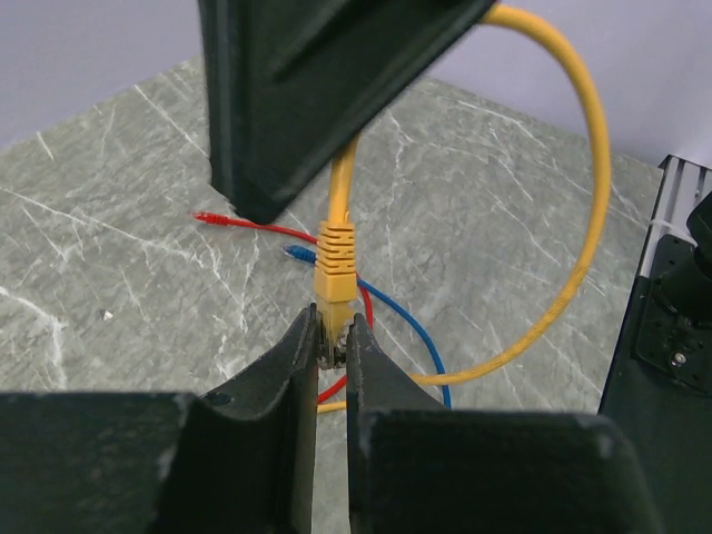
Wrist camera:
Q: What's the difference between how far the spot at <676, 273> is and how far the spot at <462, 35> is from the camera (centimeters)? Roughly is fine. Number only.
A: 33
Q: If I'm looking through this camera, how far away is the spot at <51, 197> (centimeters)? Roughly is fine. Number only.
A: 48
Q: Which of the spot at <645, 145> and the spot at <53, 174> is the camera farther from?
A: spot at <645, 145>
Q: Which is the more distant of the spot at <250, 495> and the spot at <660, 385>?
A: spot at <660, 385>
Q: distance the spot at <51, 197> and the spot at <660, 385>
I need it in centimeters. Roughly is fine. Number only.
A: 65
